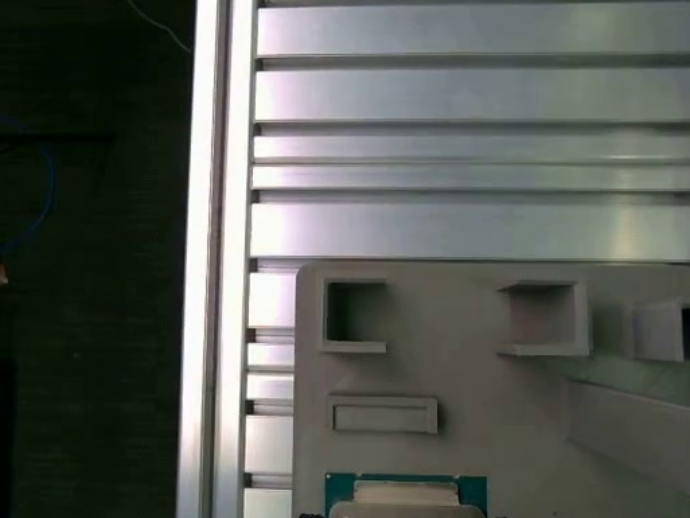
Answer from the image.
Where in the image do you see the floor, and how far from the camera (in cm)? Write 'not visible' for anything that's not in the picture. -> column 39, row 289, 107.3 cm
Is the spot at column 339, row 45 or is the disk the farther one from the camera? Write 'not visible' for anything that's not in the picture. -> not visible
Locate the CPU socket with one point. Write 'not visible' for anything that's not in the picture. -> not visible
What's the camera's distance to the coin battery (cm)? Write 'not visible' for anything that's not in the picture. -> not visible
